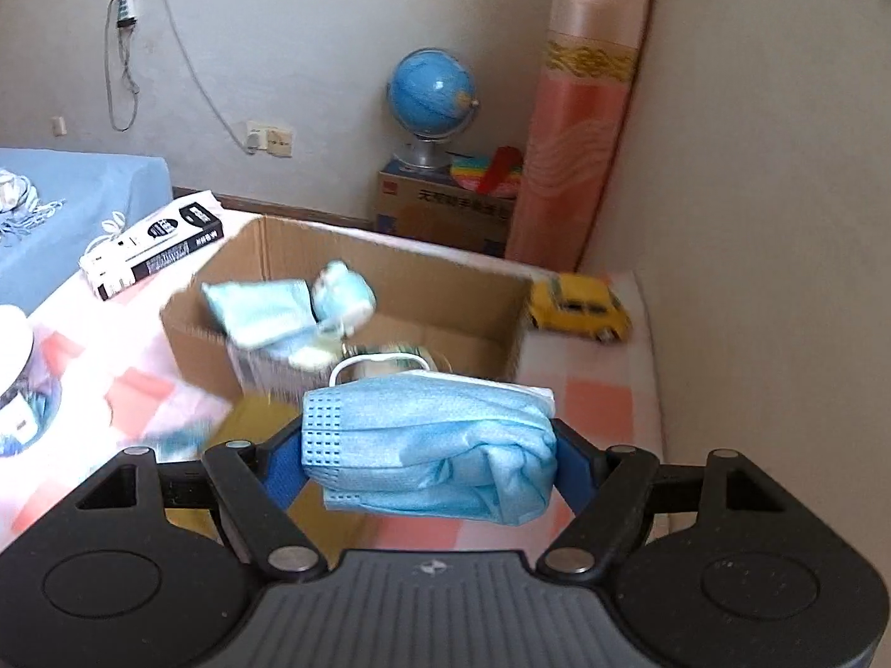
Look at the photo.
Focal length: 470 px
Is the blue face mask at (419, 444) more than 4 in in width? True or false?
false
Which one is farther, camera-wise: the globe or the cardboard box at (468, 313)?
The globe, I'd say.
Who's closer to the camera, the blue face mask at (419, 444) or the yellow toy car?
It looks like the blue face mask is nearer.
